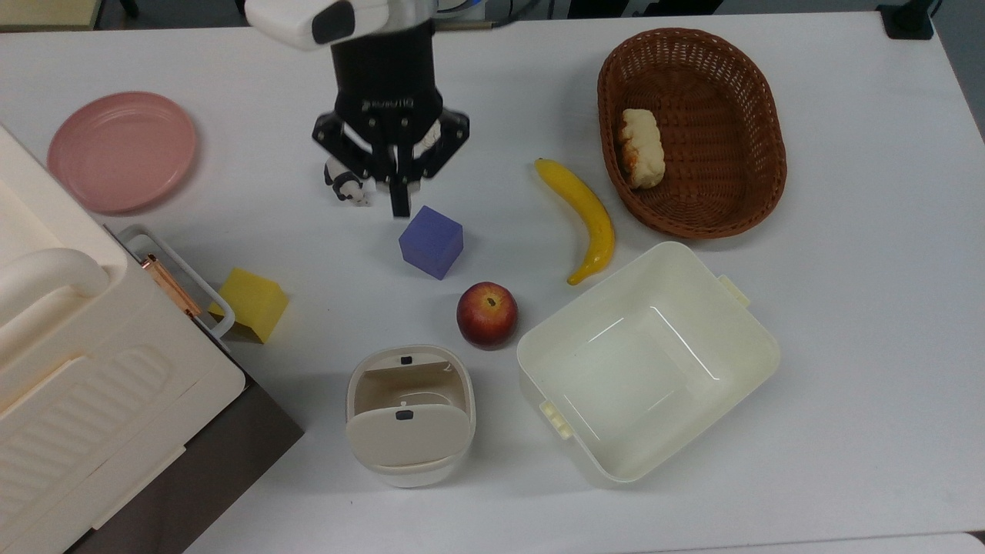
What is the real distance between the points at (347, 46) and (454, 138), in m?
0.11
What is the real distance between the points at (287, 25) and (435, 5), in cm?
11.1
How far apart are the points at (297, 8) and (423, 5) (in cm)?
8.6
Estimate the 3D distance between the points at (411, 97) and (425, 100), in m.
0.03
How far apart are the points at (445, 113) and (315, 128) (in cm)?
10.3
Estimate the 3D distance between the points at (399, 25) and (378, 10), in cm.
1.9
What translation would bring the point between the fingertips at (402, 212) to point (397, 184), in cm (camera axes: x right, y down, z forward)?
-0.1, -2.3, -2.0
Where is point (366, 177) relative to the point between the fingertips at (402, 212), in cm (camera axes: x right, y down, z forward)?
-2.4, -2.6, -4.1
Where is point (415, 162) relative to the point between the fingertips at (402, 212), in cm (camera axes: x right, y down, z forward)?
1.6, -3.9, -3.5
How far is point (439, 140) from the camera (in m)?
0.56
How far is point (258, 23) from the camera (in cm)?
43.9
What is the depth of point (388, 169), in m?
0.57
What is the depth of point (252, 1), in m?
0.44
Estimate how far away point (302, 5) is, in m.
0.42
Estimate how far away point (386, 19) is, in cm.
45.1
